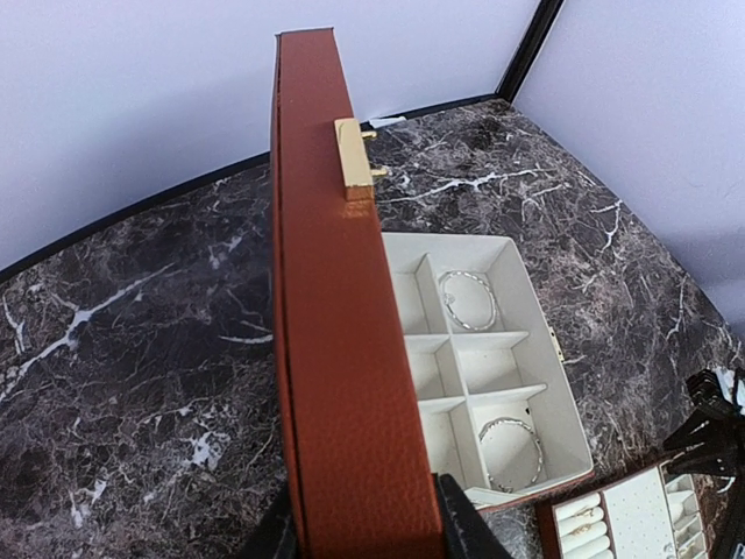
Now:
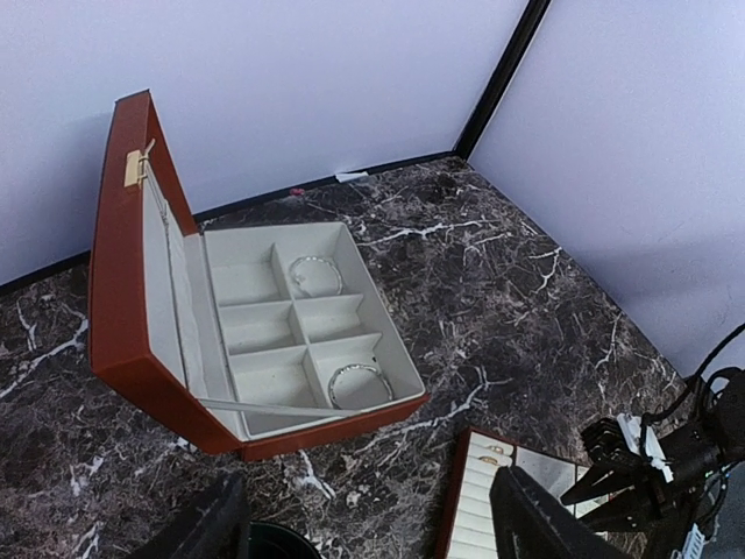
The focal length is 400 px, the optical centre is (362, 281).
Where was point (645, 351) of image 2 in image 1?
[711, 318]
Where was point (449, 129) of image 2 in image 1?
[492, 70]
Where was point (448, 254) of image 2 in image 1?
[505, 208]
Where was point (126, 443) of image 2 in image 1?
[131, 462]
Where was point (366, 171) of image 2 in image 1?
[403, 116]
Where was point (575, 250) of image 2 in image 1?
[634, 204]
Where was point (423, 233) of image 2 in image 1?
[474, 184]
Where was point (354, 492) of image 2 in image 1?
hidden
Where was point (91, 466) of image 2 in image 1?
[93, 491]
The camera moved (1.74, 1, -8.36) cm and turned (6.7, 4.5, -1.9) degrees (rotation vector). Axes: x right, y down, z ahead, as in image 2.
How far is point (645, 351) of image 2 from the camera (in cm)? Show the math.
Same point in image 1: (711, 318)
Lens distortion: too large to triangulate
Depth ≈ 59.6 cm
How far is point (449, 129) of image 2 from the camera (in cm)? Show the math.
Same point in image 1: (492, 70)
Lens distortion: too large to triangulate
Depth ≈ 79.9 cm
